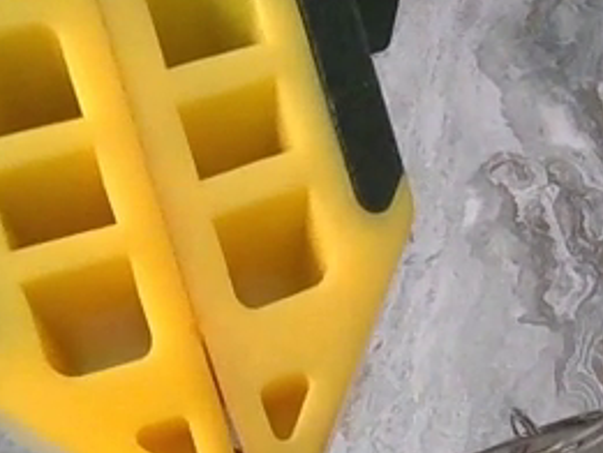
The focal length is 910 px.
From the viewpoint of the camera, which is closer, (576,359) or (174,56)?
(174,56)

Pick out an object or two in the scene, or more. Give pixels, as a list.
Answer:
- keyring [564,449]

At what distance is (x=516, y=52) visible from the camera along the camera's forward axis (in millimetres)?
487

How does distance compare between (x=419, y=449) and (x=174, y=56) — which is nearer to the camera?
(x=174, y=56)

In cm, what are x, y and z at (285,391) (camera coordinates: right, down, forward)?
(-0.2, 1.7, 9.2)

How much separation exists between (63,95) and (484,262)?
328mm

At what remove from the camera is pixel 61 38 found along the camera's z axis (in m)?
0.09

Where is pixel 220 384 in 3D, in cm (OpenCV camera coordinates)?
(-0.8, 1.6, 8.9)

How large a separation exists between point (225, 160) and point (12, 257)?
2.4 centimetres

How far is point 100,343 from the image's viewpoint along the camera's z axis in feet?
0.32

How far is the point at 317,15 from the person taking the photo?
95 millimetres

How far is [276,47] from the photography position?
0.308 ft

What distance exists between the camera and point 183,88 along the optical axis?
0.09m

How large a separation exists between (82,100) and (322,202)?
26mm

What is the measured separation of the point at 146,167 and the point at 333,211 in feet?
0.06

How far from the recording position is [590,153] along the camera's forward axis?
16.74 inches

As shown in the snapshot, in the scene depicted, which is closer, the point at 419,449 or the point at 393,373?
the point at 419,449

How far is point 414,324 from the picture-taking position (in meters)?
0.40
